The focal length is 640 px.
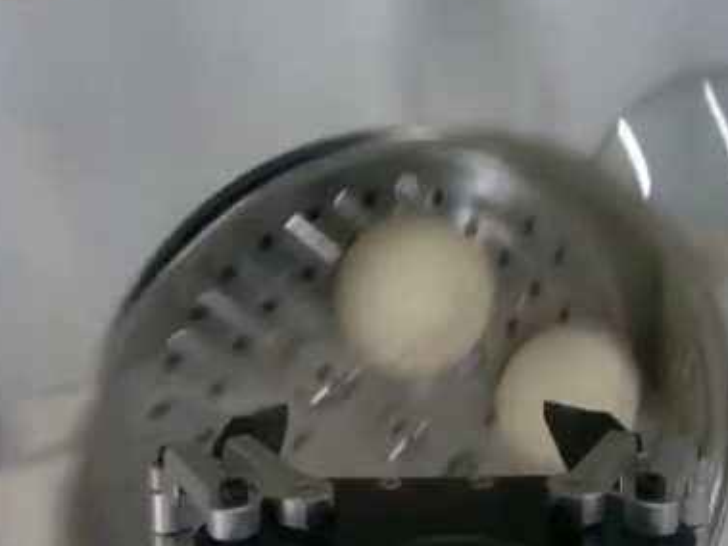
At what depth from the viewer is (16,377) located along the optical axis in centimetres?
41.4

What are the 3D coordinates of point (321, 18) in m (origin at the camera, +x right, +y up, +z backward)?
(-0.028, 0.173, -0.431)

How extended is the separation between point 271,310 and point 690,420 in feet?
0.711

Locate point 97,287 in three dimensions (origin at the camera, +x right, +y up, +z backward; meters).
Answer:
(-0.173, -0.009, -0.418)

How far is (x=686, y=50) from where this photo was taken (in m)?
0.511

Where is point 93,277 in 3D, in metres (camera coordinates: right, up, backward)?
(-0.175, -0.003, -0.417)

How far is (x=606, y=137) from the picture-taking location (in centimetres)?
50.2

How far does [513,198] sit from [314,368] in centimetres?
13.1

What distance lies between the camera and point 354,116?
44.7cm

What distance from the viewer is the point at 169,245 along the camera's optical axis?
0.864ft

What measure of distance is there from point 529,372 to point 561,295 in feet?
0.149

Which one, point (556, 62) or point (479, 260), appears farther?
point (556, 62)

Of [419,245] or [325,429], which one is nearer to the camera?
[419,245]

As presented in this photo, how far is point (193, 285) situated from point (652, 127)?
16.08 inches

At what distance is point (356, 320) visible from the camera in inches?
11.29

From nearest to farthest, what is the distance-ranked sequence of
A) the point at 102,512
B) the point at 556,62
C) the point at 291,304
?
1. the point at 102,512
2. the point at 291,304
3. the point at 556,62

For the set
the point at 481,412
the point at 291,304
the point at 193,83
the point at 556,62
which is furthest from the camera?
the point at 556,62

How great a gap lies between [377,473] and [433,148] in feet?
0.542

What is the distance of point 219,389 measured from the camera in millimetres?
299

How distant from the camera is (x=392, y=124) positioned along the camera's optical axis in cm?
45.6

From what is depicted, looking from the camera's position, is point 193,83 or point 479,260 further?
point 193,83

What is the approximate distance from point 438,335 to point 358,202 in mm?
75

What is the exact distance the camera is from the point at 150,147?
0.414 m
